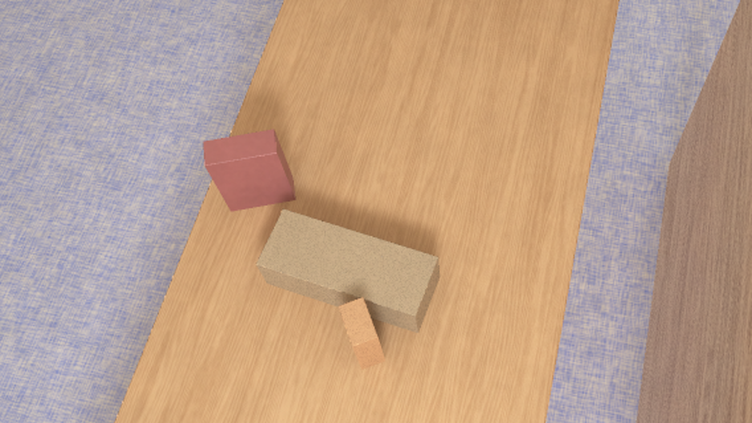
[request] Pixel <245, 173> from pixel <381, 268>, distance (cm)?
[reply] 23
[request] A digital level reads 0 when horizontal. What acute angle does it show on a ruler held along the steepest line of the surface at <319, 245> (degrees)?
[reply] 0
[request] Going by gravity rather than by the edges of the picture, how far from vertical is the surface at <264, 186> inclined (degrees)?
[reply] 0
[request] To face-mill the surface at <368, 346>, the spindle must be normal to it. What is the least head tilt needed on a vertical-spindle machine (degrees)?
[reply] 89
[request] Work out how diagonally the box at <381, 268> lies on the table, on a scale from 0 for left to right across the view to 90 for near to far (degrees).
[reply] 22
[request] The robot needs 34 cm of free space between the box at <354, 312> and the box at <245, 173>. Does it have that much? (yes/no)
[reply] No
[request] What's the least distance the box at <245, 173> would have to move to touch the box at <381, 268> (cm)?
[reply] 5
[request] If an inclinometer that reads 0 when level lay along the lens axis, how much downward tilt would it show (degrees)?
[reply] 61
